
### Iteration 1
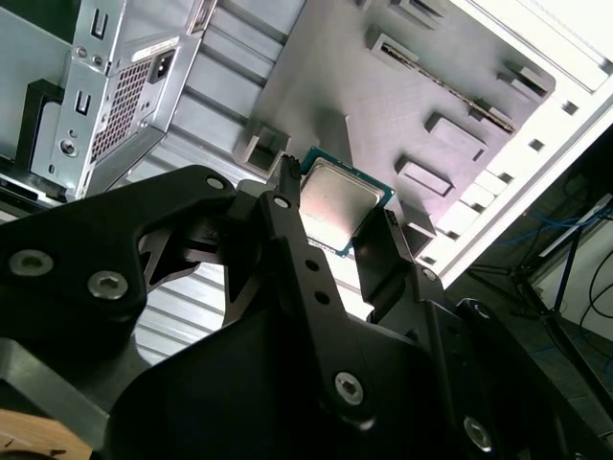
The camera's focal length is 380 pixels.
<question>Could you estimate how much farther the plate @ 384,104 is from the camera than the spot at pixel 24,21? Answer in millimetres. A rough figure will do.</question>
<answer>163</answer>
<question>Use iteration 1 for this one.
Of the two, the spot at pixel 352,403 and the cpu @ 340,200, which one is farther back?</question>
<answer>cpu @ 340,200</answer>

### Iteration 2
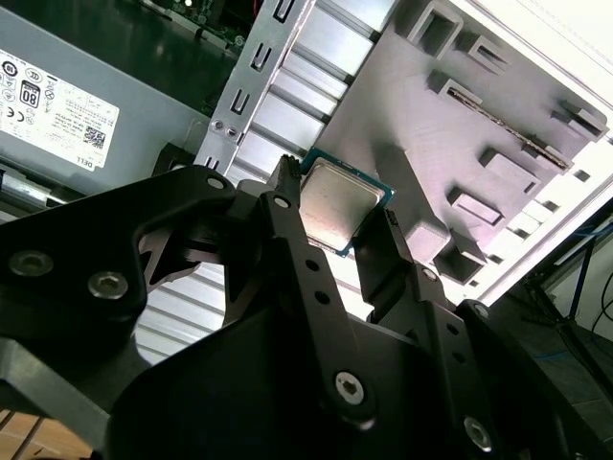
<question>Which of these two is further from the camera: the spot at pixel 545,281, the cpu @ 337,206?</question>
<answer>spot at pixel 545,281</answer>
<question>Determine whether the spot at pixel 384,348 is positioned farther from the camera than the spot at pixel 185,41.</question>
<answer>nope</answer>
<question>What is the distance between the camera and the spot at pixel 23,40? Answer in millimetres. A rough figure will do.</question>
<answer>175</answer>

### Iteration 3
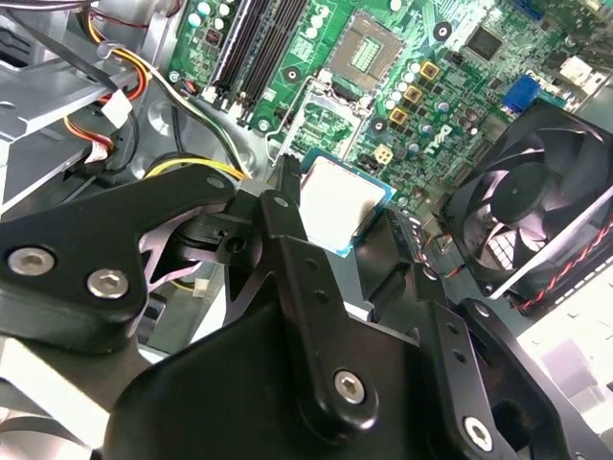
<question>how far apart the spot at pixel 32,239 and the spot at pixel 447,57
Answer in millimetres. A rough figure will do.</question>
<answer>273</answer>
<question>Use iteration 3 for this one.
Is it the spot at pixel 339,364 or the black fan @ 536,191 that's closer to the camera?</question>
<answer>spot at pixel 339,364</answer>
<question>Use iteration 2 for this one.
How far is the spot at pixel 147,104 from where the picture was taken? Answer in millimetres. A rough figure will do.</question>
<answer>190</answer>
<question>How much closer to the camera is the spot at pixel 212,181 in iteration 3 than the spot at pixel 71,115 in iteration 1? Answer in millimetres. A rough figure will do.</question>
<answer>74</answer>
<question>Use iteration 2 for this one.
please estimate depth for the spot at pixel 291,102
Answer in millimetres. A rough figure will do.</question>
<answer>343</answer>
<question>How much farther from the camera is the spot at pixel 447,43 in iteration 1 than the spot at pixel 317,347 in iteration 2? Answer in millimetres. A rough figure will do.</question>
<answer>239</answer>
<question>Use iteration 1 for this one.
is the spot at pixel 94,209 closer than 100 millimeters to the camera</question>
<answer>yep</answer>
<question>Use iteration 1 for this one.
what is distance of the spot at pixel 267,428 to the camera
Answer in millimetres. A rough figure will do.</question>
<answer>61</answer>
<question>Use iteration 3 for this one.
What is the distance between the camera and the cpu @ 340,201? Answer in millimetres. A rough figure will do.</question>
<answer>149</answer>
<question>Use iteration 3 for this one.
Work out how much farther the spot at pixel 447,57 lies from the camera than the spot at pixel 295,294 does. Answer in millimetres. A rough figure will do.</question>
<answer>185</answer>
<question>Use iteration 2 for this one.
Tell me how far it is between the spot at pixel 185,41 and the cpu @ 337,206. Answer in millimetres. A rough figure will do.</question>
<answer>239</answer>
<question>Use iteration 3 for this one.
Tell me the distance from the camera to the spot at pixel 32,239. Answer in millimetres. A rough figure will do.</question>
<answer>65</answer>
